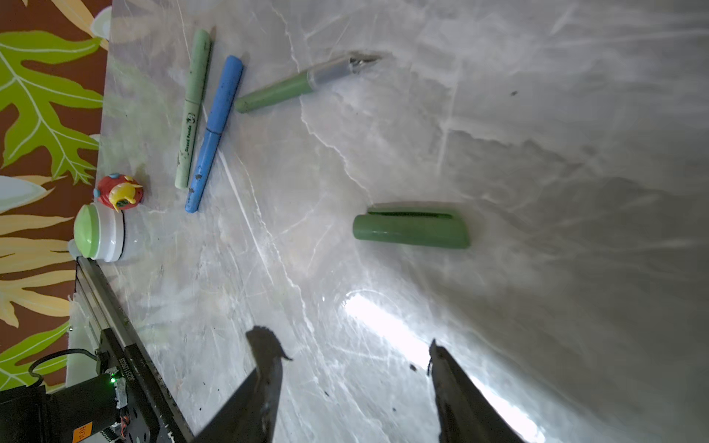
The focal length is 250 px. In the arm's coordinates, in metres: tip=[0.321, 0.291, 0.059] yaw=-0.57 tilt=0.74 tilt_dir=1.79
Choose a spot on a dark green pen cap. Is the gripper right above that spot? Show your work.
Dark green pen cap: pixel (424, 226)
Spot straight below the gripper: (399, 322)
Gap right in the image ≈ 0.018 m
Gap up in the image ≈ 0.048 m
Image right, in the arm's axes = (cos(yaw), sin(yaw)) = (cos(-0.57), sin(-0.57)) = (0.842, -0.540)
Image up, in the arm's axes = (-sin(yaw), cos(yaw)) = (0.540, 0.842)
Move = gap right × image right + gap up × image up = 0.018 × (0.842, -0.540) + 0.048 × (0.540, 0.842) = (0.041, 0.031) m
Goal = tip + move = (0.321, 0.291) + (0.041, 0.031) = (0.362, 0.322) m
Distance to move = √(0.041² + 0.031²) = 0.051 m
Lined up (within 0.02 m)? 0.051 ≥ 0.02, so no
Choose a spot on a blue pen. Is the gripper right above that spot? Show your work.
Blue pen: pixel (232, 69)
Spot straight below the gripper: (399, 322)
Gap right in the image ≈ -0.132 m
Gap up in the image ≈ 0.165 m
Image right, in the arm's axes = (cos(yaw), sin(yaw)) = (cos(-0.57), sin(-0.57)) = (0.842, -0.540)
Image up, in the arm's axes = (-sin(yaw), cos(yaw)) = (0.540, 0.842)
Move = gap right × image right + gap up × image up = -0.132 × (0.842, -0.540) + 0.165 × (0.540, 0.842) = (-0.022, 0.210) m
Goal = tip + move = (0.321, 0.291) + (-0.022, 0.210) = (0.299, 0.501) m
Distance to move = √((-0.022)² + 0.210²) = 0.211 m
Lined up (within 0.02 m)? 0.211 ≥ 0.02, so no
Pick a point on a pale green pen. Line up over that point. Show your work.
Pale green pen: pixel (203, 40)
Spot straight below the gripper: (399, 322)
Gap right in the image ≈ -0.177 m
Gap up in the image ≈ 0.205 m
Image right, in the arm's axes = (cos(yaw), sin(yaw)) = (cos(-0.57), sin(-0.57)) = (0.842, -0.540)
Image up, in the arm's axes = (-sin(yaw), cos(yaw)) = (0.540, 0.842)
Move = gap right × image right + gap up × image up = -0.177 × (0.842, -0.540) + 0.205 × (0.540, 0.842) = (-0.038, 0.268) m
Goal = tip + move = (0.321, 0.291) + (-0.038, 0.268) = (0.283, 0.559) m
Distance to move = √((-0.038)² + 0.268²) = 0.271 m
Already lined up (within 0.02 m)? 0.271 ≥ 0.02, so no
